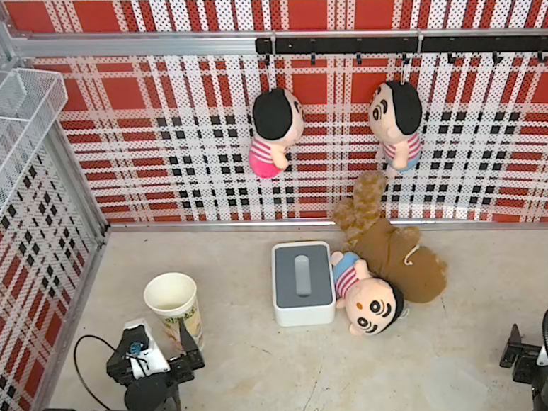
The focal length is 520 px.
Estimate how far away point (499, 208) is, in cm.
126.2
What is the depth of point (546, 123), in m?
1.077
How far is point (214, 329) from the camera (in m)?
1.055
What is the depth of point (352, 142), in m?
1.121
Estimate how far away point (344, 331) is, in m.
1.041
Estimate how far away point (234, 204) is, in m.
1.260
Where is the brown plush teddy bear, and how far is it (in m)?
(390, 250), 1.035 m
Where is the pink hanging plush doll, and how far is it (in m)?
(276, 117), 0.959 m
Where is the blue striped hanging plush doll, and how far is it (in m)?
(395, 110), 0.934 m
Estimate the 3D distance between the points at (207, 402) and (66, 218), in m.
0.544
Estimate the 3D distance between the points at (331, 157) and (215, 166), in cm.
26.1
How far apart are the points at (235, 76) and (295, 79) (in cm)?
11.4
